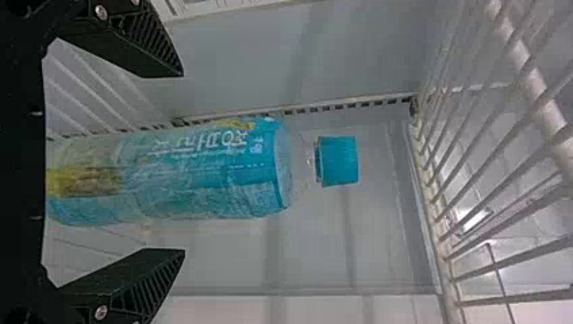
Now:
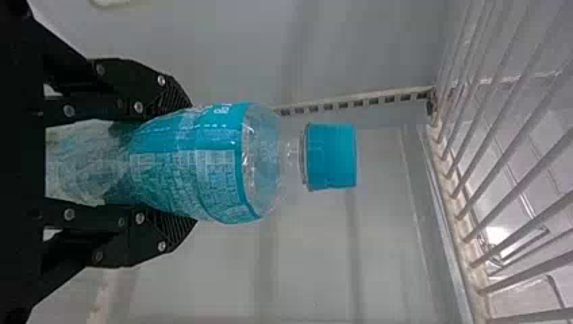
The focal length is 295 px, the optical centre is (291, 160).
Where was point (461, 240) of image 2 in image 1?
[433, 221]
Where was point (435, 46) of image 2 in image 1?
[417, 62]
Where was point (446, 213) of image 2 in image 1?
[423, 199]
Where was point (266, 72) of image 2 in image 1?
[275, 79]
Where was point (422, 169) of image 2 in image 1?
[404, 162]
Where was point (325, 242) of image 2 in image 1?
[323, 223]
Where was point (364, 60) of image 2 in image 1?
[358, 71]
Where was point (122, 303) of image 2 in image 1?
hidden
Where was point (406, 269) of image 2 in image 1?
[390, 244]
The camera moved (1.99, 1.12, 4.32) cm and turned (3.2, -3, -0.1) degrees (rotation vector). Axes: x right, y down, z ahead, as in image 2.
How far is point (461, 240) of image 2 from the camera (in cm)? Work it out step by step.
Same point in image 1: (433, 221)
Lens distortion: small
Without the rotation = (433, 221) rotated by (-3.2, 3, 0.1) degrees = (455, 241)
Shift in x = 455 - 461 = -6 px, too small to triangulate
Depth by eye ≈ 21.1 cm
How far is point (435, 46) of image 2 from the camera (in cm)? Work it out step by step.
Same point in image 1: (417, 62)
Lens distortion: small
Without the rotation = (417, 62) rotated by (-3.2, 3, 0.1) degrees = (434, 78)
Shift in y = 78 - 46 = 32 px
Pixels from centre = 78 - 160 = -82 px
Depth = (focal length × move down - pixels from centre × move ahead) / shift = (295 × 1.12 - (-82) × 4.32) / 32 = (330.4 - (-354.24)) / 32 = 684.64 / 32 = 21.4 cm
